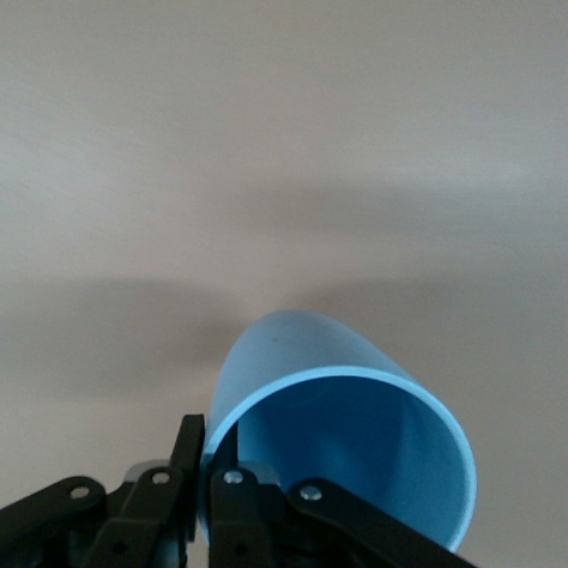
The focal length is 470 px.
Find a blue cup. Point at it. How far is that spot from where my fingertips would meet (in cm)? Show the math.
Where the fingertips would meet: at (208, 461), depth ≈ 16.4 cm
Blue cup: at (354, 455), depth ≈ 18.7 cm
Ahead = object depth − fingertip depth = 18.7 − 16.4 = 2.3 cm
Right of the fingertips ≈ 5.7 cm
Down from the fingertips ≈ 0.7 cm
Total distance = √(ahead² + right² + down²) = √(2.3² + 5.7² + 0.7²) = 6.2 cm
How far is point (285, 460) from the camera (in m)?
0.20
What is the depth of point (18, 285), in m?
0.28
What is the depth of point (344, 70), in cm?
26.6
